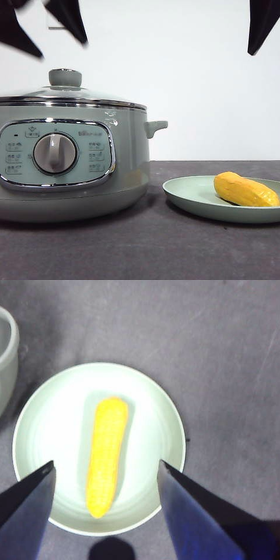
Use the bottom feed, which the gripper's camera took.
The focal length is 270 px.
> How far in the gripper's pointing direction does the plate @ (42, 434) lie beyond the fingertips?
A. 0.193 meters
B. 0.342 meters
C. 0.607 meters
A
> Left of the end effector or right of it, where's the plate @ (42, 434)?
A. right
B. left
B
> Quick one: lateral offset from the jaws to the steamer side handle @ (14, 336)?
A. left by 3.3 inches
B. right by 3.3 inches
A
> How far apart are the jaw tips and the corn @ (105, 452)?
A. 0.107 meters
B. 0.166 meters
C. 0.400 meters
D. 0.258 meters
B
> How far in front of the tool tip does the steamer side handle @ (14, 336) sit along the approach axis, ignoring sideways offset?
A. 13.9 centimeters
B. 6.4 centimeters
A
